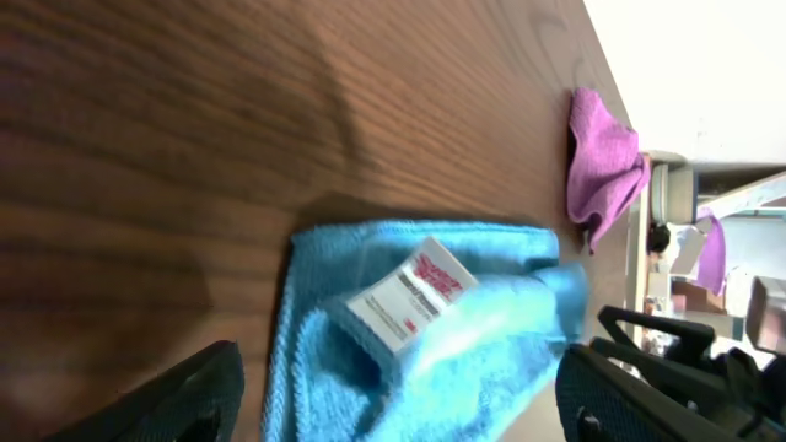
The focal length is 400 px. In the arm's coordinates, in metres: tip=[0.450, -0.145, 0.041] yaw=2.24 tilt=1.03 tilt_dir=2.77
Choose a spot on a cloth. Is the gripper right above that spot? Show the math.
Cloth: at (418, 356)
Spot straight below the gripper: (262, 328)
Error right in the picture ≈ 0.022 m
Error up in the picture ≈ -0.006 m
Picture right, in the arm's axes = (cos(yaw), sin(yaw)) = (cos(2.24), sin(2.24)) = (-0.620, 0.784)
Picture up, in the arm's axes = (-sin(yaw), cos(yaw)) = (-0.784, -0.620)
Move = error right × picture right + error up × picture up = 0.022 × (-0.620, 0.784) + (-0.006) × (-0.784, -0.620) = (-0.009, 0.021) m
Target = tip + move = (0.450, -0.145) + (-0.009, 0.021) = (0.441, -0.124) m
Distance to move = √((-0.009)² + 0.021²) = 0.023 m
Lined up (within 0.02 m)? 0.023 ≥ 0.02, so no
